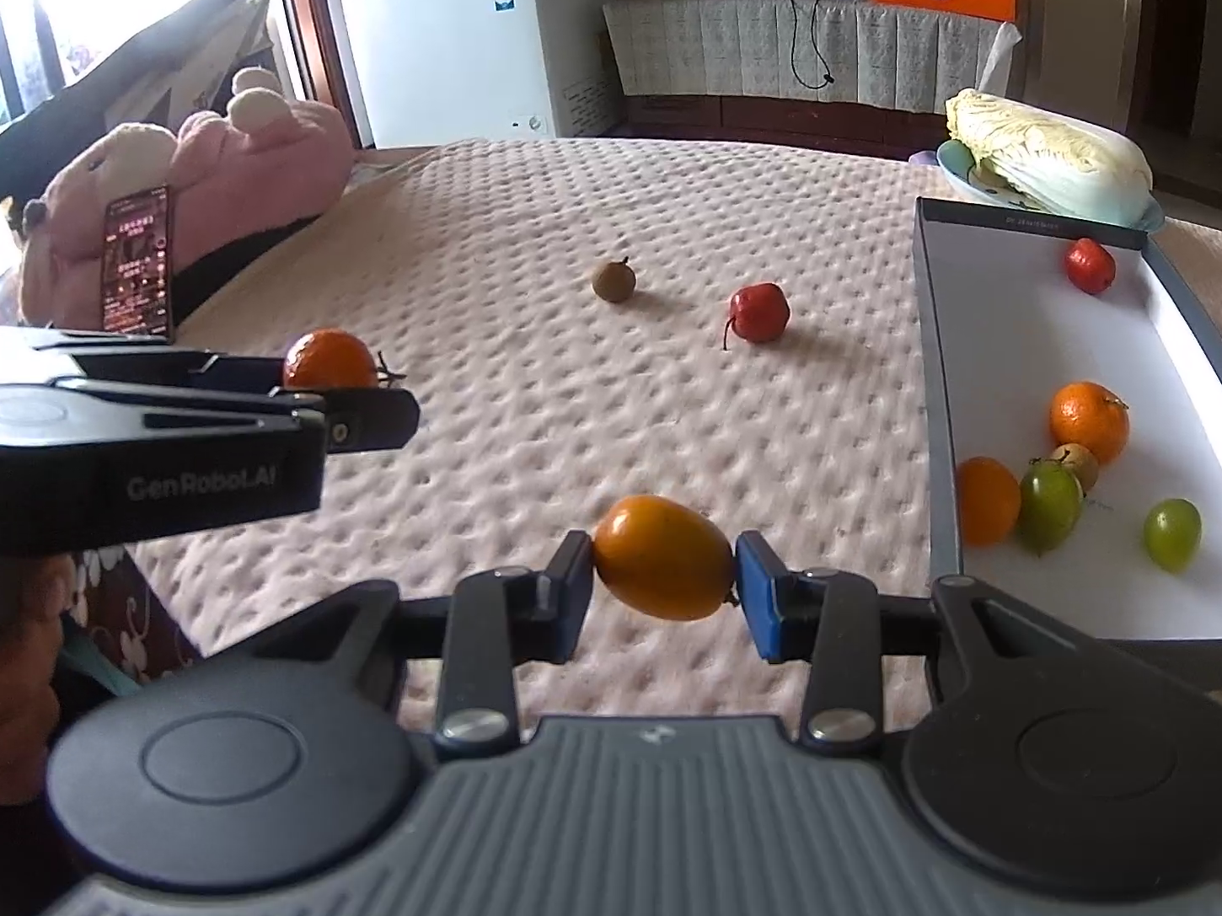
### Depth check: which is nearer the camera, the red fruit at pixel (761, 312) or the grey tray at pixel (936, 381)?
the grey tray

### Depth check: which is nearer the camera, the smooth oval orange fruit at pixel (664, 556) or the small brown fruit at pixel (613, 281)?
the smooth oval orange fruit

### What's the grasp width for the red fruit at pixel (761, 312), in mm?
33 mm

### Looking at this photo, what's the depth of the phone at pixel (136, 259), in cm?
40.8 cm

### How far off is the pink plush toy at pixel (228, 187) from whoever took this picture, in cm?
45.5 cm

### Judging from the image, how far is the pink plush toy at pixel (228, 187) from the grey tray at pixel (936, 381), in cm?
58.7 cm

